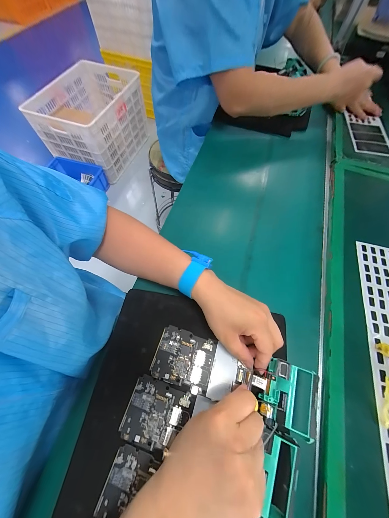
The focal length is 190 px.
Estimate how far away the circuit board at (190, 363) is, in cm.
25.1
